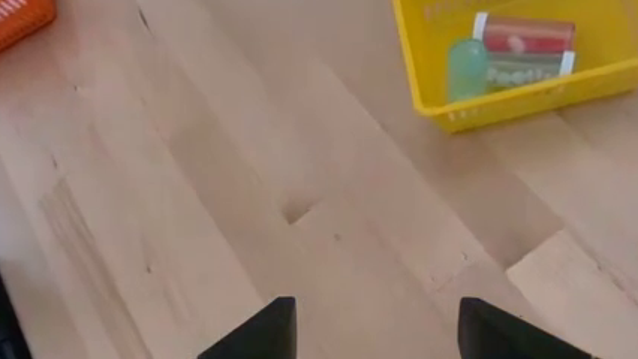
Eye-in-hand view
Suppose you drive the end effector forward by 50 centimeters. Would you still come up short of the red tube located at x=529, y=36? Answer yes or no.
No.

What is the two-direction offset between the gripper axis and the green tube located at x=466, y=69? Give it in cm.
You'd move 6.8 centimeters right and 4.7 centimeters up.

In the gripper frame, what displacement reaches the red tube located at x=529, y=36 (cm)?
The gripper should go 11.3 centimeters right, 6.7 centimeters up and 24.2 centimeters forward.

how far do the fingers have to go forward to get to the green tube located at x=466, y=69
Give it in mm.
220 millimeters or so.

